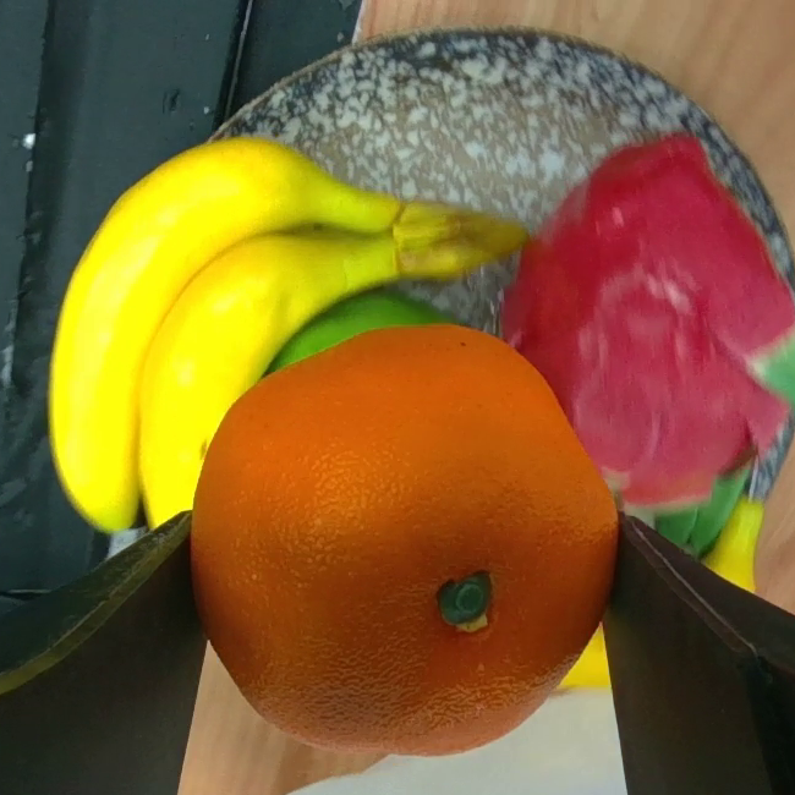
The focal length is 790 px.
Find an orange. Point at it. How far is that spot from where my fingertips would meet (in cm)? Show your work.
Where the fingertips would meet: pixel (399, 528), depth ≈ 14.9 cm
Orange: pixel (404, 527), depth ≈ 11.3 cm
Forward = object depth - fingertip depth = 11.3 - 14.9 = -3.6 cm
Right of the fingertips ≈ 0.1 cm
Down from the fingertips ≈ -0.4 cm
Distance = sqrt(forward^2 + right^2 + down^2) = sqrt((-3.6)^2 + 0.1^2 + (-0.4)^2) = 3.6 cm
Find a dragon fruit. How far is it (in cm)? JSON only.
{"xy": [648, 313], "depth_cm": 22.3}
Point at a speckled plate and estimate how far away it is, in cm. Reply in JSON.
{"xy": [469, 118], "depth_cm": 27.7}
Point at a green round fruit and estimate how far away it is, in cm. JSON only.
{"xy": [382, 307], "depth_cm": 26.4}
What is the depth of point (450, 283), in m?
0.289
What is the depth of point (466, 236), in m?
0.277
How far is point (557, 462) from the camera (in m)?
0.123
